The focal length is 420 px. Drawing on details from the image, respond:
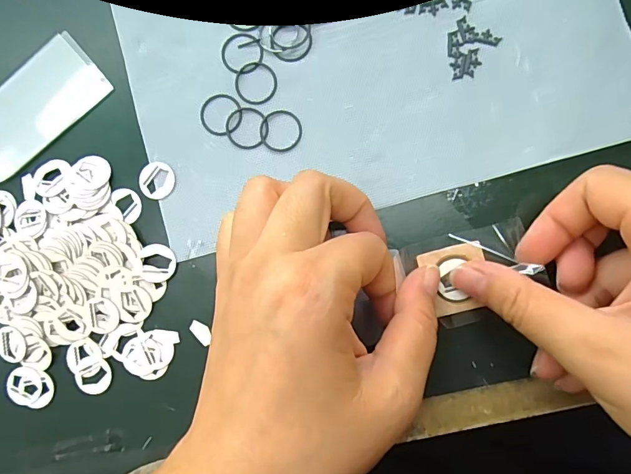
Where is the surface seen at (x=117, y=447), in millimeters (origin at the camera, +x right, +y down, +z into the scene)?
(-94, 100, 200)

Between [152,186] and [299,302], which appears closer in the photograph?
[299,302]

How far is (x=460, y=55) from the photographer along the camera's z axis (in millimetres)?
202

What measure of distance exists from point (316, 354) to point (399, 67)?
14.4 cm

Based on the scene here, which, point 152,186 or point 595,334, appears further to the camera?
point 152,186

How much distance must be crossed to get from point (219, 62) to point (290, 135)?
5.1 centimetres

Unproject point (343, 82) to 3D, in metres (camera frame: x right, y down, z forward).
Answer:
(0.014, -0.075, 0.205)

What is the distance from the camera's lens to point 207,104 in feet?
0.68

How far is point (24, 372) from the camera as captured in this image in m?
0.21

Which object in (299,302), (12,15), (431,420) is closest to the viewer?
(299,302)

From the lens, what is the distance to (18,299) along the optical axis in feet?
0.67

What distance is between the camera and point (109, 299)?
20.1cm

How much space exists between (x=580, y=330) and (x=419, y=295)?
0.185ft

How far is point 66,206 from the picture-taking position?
0.21m

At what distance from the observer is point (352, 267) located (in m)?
0.15

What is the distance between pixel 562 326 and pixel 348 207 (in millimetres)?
91

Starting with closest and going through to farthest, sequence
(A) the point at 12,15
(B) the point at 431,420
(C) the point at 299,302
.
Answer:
1. (C) the point at 299,302
2. (B) the point at 431,420
3. (A) the point at 12,15

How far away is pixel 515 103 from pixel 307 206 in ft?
0.38

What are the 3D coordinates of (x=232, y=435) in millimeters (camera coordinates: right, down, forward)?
(-28, 66, 141)

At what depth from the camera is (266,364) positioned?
13.7cm

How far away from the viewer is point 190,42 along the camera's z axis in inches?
8.37

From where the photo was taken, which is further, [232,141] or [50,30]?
[50,30]

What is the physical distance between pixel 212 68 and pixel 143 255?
0.10 m
